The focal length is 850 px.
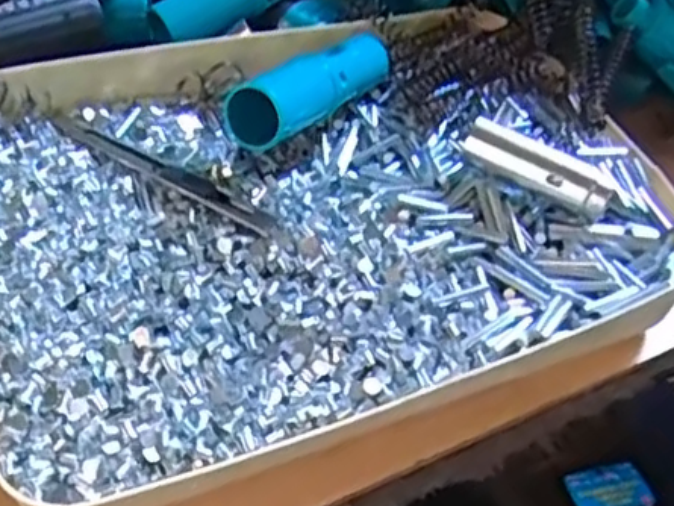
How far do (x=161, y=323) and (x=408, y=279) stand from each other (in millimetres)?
107

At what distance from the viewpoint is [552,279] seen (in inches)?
15.03

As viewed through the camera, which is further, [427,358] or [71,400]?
[427,358]

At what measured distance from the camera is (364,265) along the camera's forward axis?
0.37 m

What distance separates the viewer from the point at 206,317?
340 millimetres

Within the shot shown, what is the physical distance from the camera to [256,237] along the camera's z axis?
1.207 ft

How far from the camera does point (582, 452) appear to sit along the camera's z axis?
759 mm

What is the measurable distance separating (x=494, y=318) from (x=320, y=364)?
7.9 cm

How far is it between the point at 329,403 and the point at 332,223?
94mm

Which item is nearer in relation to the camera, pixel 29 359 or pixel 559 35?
pixel 29 359

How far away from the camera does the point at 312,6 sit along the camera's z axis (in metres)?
0.48

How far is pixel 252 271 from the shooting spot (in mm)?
362

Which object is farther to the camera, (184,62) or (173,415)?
(184,62)

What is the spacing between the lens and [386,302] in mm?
359

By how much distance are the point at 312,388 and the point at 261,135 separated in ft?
0.38

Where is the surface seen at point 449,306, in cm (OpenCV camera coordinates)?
(4.7, 2.3, 36.2)

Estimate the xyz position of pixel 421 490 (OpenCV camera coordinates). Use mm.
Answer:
(37, 104, 373)

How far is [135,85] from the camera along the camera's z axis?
0.44m

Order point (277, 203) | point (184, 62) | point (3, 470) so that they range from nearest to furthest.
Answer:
point (3, 470) < point (277, 203) < point (184, 62)

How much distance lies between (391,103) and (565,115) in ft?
0.30

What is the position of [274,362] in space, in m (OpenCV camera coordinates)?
(-0.025, 0.043, 0.336)

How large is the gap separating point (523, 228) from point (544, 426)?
0.304ft

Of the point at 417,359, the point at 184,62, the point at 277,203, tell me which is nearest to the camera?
the point at 417,359
